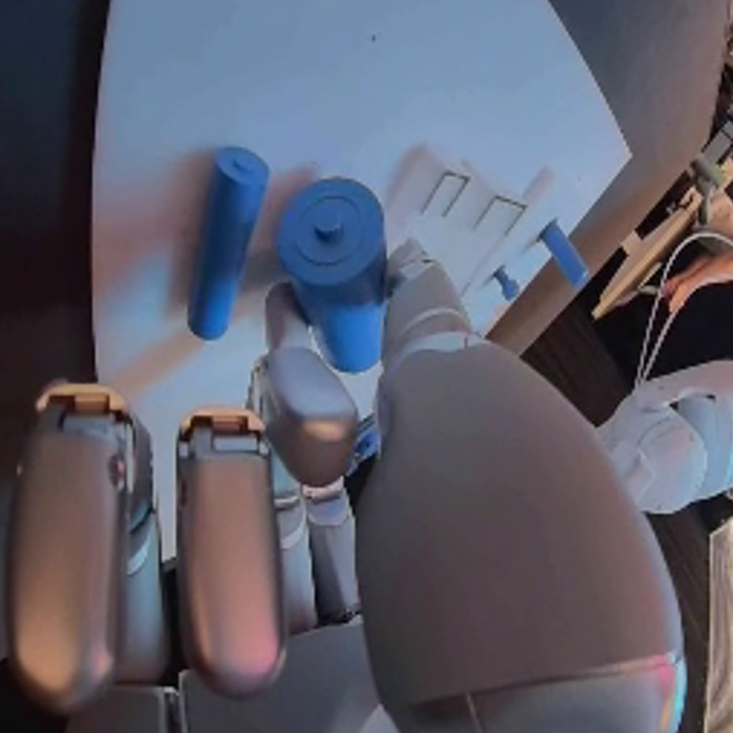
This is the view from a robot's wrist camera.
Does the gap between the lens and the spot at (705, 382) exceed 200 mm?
yep

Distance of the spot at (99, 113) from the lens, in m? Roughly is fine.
approximately 0.07 m

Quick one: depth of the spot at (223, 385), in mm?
approximately 177 mm

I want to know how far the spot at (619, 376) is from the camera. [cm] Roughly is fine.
approximately 226 cm

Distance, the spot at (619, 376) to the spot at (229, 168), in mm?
approximately 2773 mm

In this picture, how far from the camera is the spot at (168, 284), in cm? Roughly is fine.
approximately 11 cm

